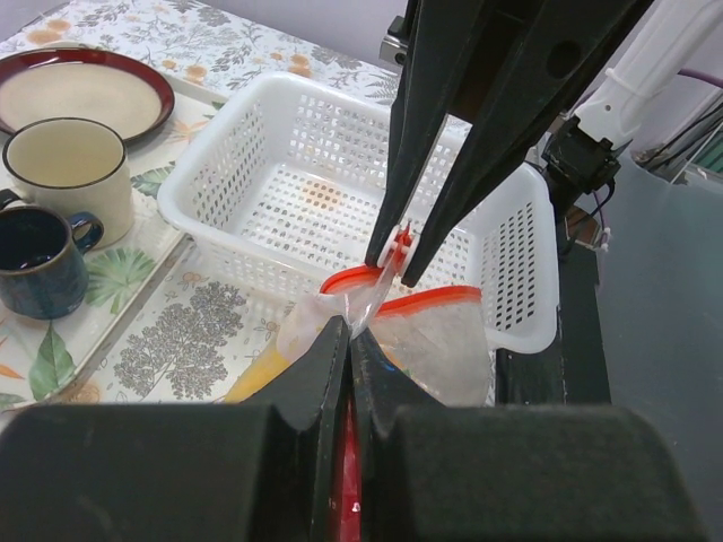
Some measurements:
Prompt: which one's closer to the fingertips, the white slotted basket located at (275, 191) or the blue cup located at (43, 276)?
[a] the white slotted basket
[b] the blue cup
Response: b

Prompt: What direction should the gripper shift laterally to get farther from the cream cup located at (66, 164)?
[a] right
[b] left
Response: a

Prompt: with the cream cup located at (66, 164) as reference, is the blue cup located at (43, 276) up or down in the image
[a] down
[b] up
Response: a

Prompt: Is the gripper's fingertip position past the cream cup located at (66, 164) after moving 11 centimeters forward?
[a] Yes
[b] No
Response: b

